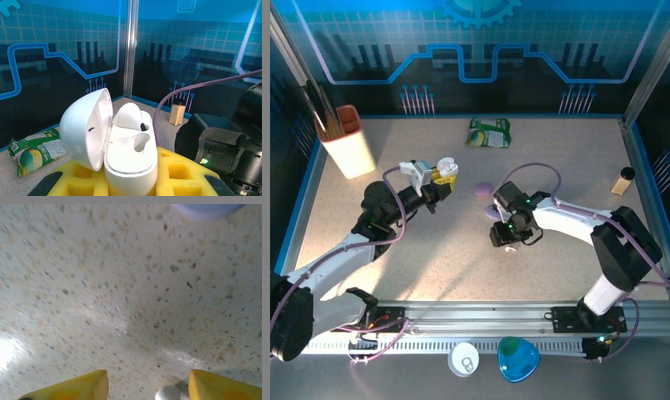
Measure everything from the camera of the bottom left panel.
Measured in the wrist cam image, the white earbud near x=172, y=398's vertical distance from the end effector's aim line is 2.1 centimetres down.
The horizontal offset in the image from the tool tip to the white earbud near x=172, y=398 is 1.5 centimetres to the right.
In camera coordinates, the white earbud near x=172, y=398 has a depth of 10.6 centimetres.
